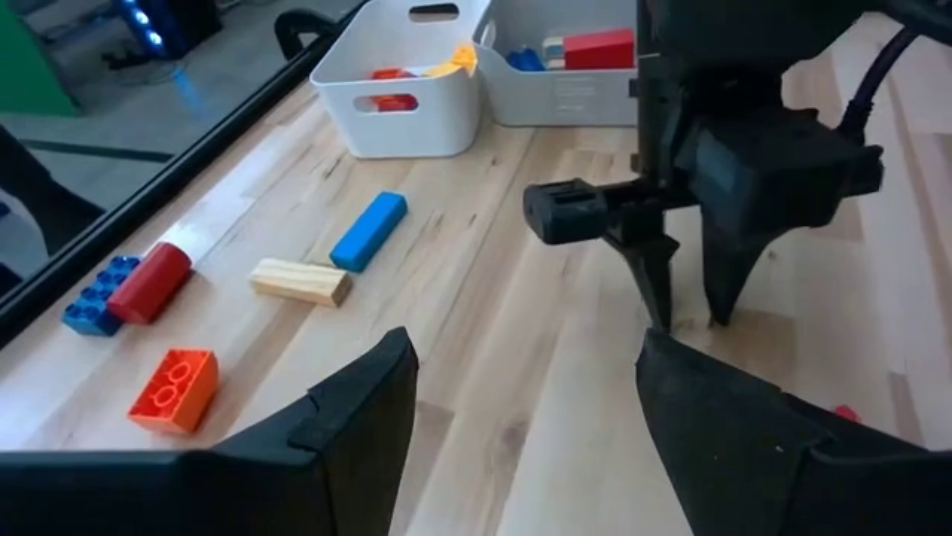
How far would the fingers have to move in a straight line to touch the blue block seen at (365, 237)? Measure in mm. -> roughly 283 millimeters
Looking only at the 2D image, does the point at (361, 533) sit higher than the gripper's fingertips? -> no
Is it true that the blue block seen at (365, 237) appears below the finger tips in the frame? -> no
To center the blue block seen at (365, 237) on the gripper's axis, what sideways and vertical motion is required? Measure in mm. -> left: 100 millimeters; down: 46 millimeters
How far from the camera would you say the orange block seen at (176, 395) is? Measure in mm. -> roughly 290 millimeters
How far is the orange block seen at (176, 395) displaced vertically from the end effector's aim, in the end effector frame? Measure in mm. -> down: 114 millimeters
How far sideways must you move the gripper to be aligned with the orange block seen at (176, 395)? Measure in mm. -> left: 196 millimeters
